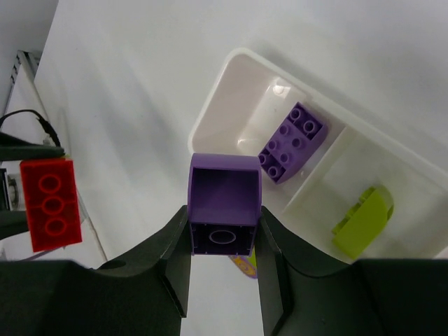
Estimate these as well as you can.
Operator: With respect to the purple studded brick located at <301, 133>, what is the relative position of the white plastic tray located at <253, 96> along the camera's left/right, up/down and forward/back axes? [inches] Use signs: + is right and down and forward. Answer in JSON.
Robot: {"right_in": -1.3, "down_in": -1.6, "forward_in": 1.7}
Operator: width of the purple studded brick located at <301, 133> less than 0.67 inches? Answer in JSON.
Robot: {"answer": false}
